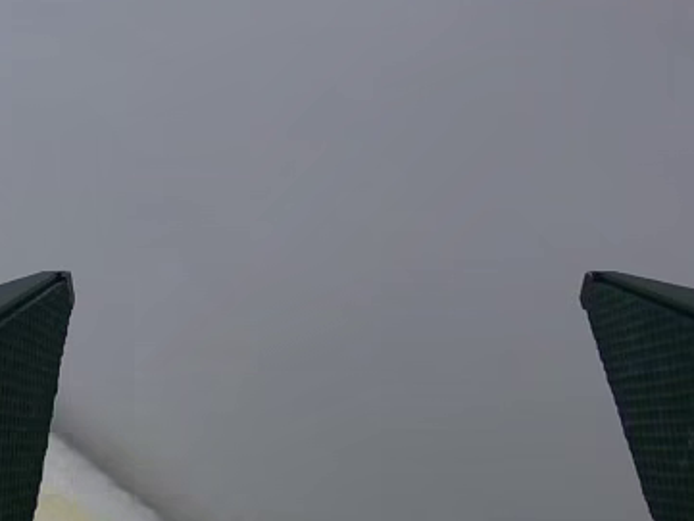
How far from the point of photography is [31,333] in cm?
8.4

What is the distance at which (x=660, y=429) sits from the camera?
0.092 m

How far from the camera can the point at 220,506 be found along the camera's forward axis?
0.571ft

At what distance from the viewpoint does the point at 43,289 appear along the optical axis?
0.091 meters

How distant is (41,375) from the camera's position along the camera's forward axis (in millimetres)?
88

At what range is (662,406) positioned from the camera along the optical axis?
9.1cm

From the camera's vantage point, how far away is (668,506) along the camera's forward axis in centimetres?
9.0

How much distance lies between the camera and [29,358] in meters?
0.083
